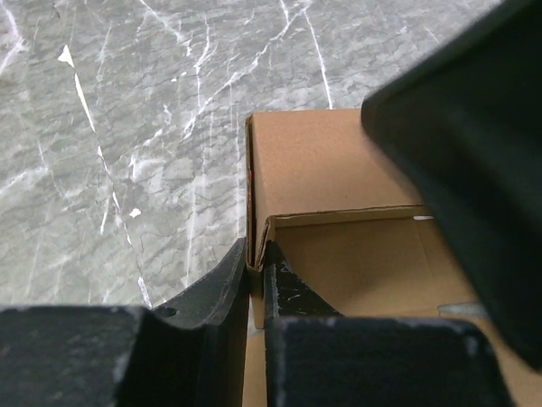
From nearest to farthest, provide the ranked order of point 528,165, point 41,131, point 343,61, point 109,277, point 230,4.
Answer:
point 528,165 < point 109,277 < point 41,131 < point 343,61 < point 230,4

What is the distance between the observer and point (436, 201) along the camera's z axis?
3.30 inches

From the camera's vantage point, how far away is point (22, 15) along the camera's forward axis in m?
0.305

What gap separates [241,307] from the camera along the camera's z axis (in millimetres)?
80

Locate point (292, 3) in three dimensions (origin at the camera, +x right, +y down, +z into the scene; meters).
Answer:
(0.021, -0.200, 0.352)

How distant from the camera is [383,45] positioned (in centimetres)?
33.1

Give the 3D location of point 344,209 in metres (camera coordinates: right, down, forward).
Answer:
(0.022, 0.002, 0.108)

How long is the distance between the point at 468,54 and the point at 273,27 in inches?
11.80

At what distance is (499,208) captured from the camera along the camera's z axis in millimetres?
69

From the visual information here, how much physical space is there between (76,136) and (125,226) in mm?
83

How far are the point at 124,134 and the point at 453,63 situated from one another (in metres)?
0.232

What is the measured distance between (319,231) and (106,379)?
0.189m

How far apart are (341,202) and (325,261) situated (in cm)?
10.6

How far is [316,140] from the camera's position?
0.402 feet

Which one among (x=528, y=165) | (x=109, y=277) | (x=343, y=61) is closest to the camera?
(x=528, y=165)

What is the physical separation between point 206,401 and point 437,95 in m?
0.074

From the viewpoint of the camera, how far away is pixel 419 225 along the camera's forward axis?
22.5cm

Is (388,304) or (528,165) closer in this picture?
(528,165)

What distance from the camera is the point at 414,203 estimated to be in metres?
0.110

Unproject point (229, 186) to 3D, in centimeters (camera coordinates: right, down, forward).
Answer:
(-2.7, -1.1, 23.7)

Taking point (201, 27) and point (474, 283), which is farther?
point (201, 27)

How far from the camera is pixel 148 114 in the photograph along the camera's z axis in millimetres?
263

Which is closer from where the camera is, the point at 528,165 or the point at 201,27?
the point at 528,165
